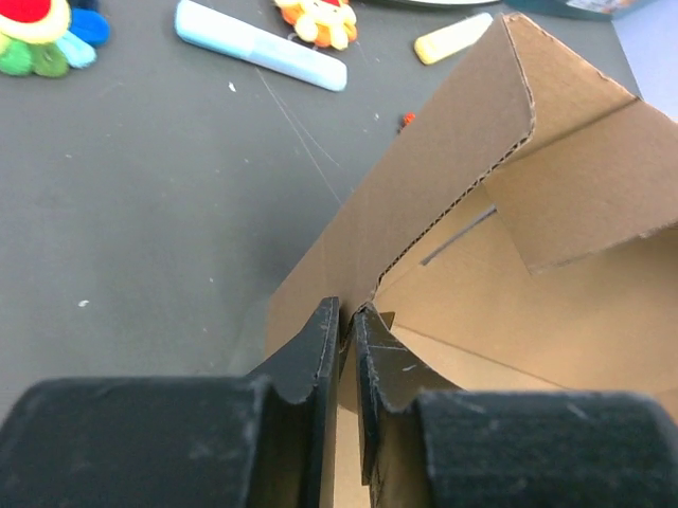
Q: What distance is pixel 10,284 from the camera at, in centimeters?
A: 19.1 centimeters
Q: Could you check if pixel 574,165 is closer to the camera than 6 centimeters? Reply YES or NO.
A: NO
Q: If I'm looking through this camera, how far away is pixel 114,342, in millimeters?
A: 206 millimeters
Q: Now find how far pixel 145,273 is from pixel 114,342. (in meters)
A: 0.038 meters
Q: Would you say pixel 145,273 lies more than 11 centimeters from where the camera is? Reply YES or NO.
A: YES
